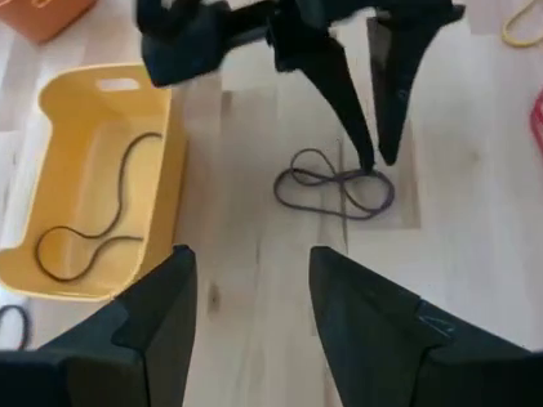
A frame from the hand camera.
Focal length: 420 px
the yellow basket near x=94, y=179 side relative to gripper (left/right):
Left
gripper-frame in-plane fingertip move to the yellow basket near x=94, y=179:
Left: 10.4 cm and down: 4.6 cm
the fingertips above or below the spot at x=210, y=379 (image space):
Above
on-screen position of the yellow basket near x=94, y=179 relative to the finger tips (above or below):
Above
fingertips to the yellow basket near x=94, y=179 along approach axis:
20.6 cm
